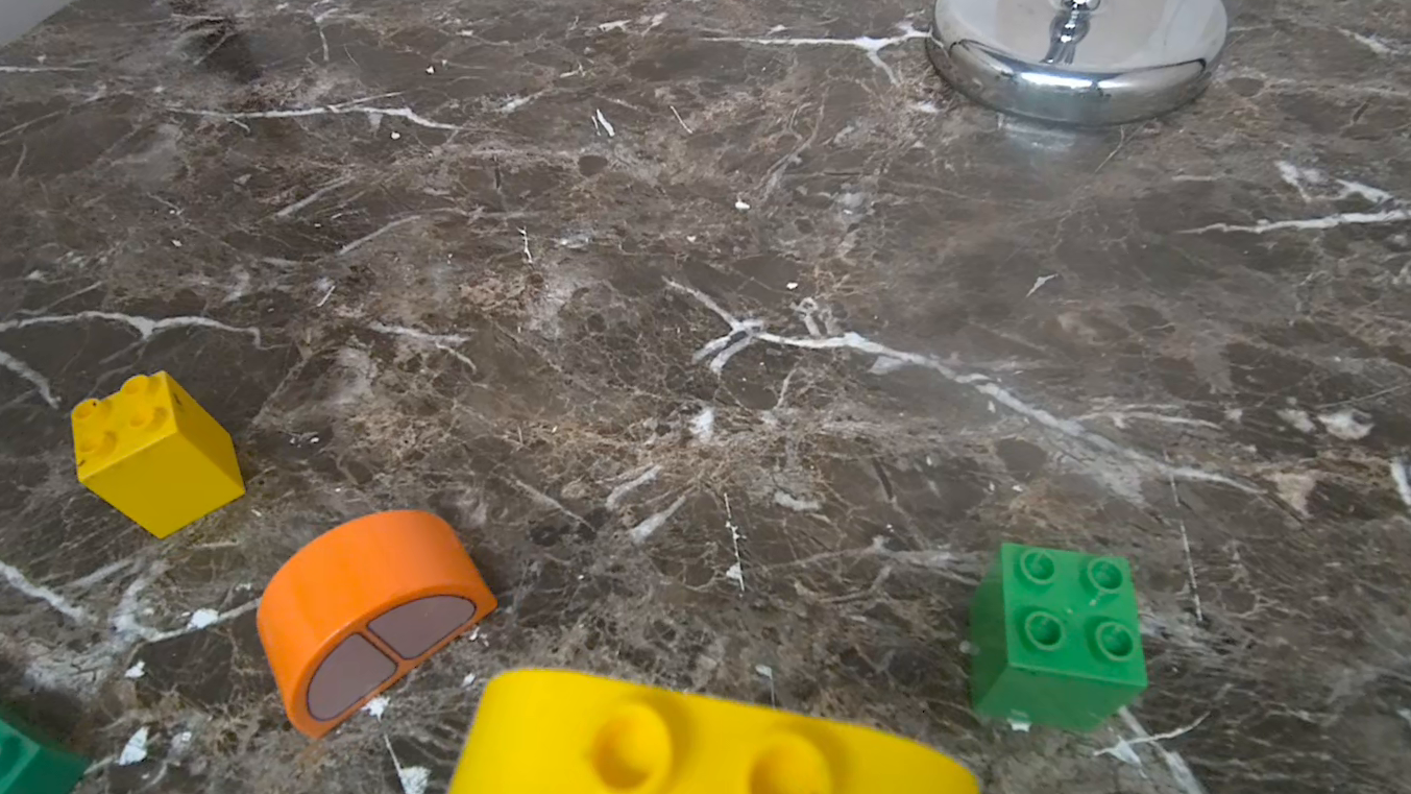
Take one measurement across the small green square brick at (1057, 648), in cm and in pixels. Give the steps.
Actual size ~ 4.5 cm
Opposite edges: (1047, 725), (1071, 551)
Apparent size = sqrt((1071 - 1047)**2 + (725 - 551)**2) = 176 px
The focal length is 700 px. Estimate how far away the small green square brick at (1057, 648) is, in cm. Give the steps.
Depth = focal length * actual size / apparent size = 700 * 4.5 / 176 = 17.9 cm
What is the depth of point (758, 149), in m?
0.356
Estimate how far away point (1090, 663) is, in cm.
16.8
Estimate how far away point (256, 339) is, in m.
0.311
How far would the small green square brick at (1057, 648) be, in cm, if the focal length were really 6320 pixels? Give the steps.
Depth = focal length * actual size / apparent size = 6320 * 4.5 / 176 = 161.6 cm
